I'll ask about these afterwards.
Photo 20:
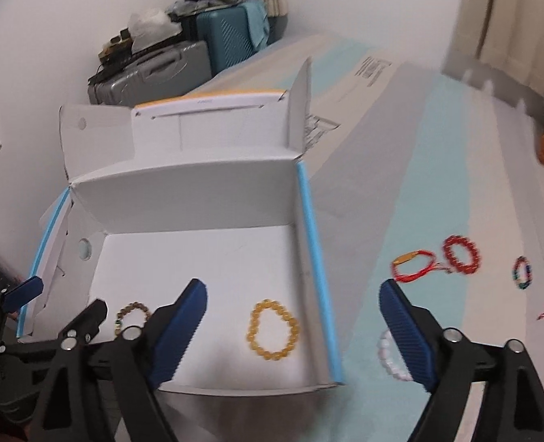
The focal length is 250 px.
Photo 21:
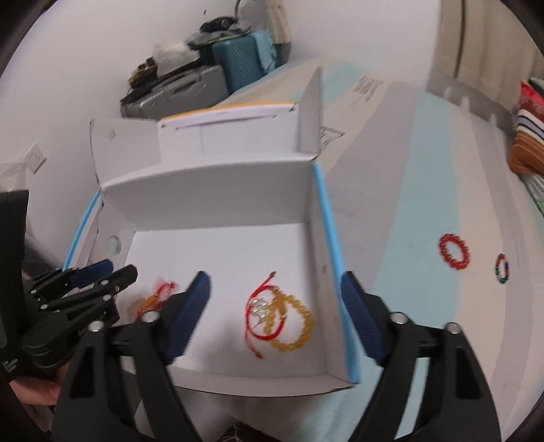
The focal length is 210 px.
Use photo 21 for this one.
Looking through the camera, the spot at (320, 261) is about 9.1 inches away.
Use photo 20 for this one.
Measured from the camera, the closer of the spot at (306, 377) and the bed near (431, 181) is the spot at (306, 377).
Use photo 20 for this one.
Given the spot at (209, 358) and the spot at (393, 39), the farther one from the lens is the spot at (393, 39).
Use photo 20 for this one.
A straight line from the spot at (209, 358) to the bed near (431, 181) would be 19.1 inches long.
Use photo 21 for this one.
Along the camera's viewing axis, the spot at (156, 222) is 12.5 inches out.
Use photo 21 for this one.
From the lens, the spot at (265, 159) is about 9.4 inches away.
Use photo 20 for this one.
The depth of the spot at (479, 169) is 17.5 inches.
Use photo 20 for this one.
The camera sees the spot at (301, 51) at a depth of 33.9 inches.
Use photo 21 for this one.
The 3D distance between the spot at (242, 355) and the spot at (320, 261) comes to 5.9 inches.
